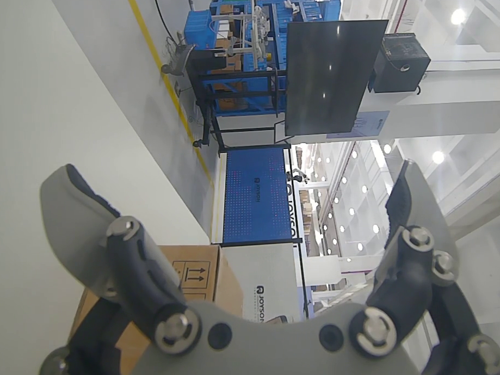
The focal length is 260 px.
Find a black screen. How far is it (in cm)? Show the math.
Location: (331, 75)
Endpoints: (287, 77), (369, 79)
Apparent span = sqrt((369 - 287)^2 + (79 - 77)^2) = 82 px
Physical span: about 78.4 cm
Depth = focal length * physical span / apparent span = 260 * 78.4 / 82 = 248.6 cm
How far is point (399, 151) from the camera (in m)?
5.338
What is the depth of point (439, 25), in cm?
441.0
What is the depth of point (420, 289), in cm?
6.6
